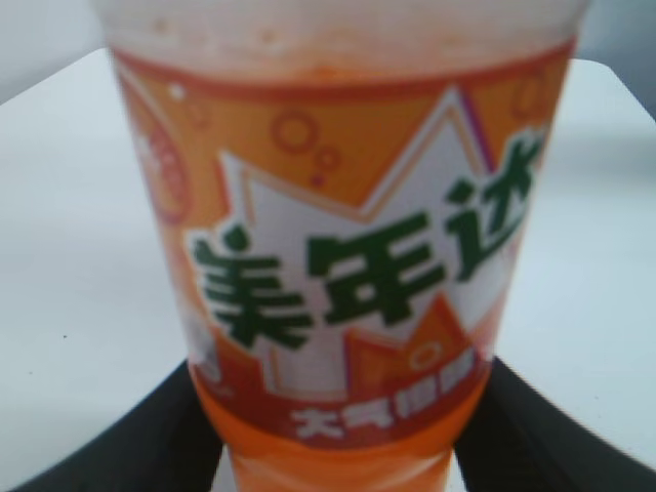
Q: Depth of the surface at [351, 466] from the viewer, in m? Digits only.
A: 0.076
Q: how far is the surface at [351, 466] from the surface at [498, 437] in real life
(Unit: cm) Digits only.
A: 3.1
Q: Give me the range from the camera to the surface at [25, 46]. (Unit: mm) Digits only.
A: 549
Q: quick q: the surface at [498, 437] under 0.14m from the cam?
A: Yes
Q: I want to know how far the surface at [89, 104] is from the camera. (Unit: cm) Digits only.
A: 48.4
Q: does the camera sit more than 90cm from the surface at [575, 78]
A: No
